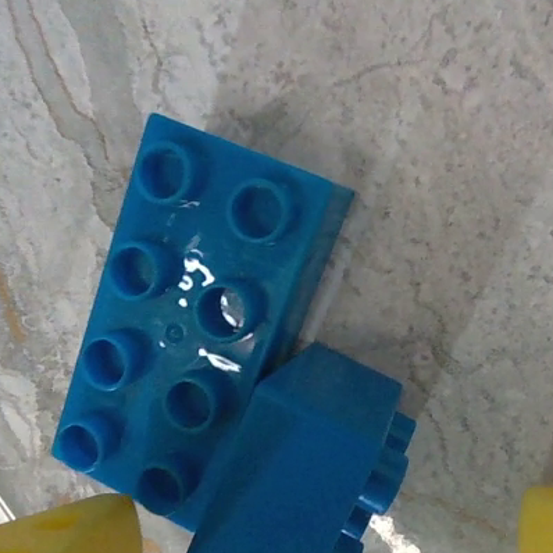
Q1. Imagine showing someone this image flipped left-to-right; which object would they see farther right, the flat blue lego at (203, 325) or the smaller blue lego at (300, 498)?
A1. The flat blue lego

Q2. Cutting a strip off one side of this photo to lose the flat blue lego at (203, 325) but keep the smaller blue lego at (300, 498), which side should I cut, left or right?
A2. Left

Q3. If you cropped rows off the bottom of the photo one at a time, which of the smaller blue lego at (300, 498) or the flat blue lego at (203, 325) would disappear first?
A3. The smaller blue lego

